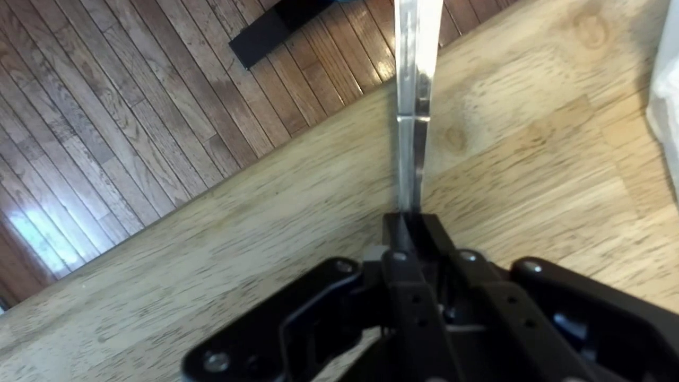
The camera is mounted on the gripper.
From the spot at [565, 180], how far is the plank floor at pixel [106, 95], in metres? 1.194 metres
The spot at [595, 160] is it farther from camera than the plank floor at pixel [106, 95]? No
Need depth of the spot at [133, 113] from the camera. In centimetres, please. 108.0 centimetres
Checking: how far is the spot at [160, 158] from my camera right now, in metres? 1.116 metres
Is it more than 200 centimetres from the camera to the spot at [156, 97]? No
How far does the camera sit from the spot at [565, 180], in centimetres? 17.2 centimetres
